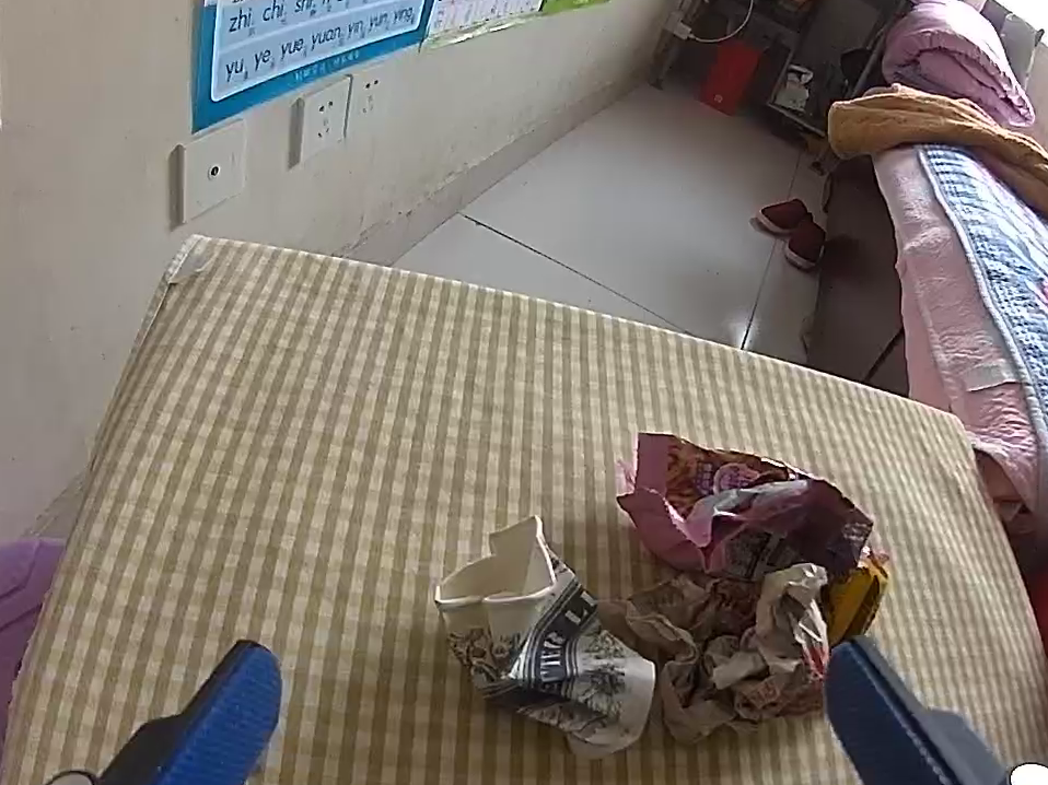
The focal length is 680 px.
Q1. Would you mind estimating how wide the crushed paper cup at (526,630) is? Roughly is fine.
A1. Somewhere near 5 centimetres.

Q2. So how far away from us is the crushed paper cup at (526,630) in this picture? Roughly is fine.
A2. 22 centimetres from the camera.

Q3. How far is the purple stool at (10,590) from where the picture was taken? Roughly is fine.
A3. It's 38 centimetres away.

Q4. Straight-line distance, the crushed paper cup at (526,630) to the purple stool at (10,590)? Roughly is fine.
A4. 44 centimetres or so.

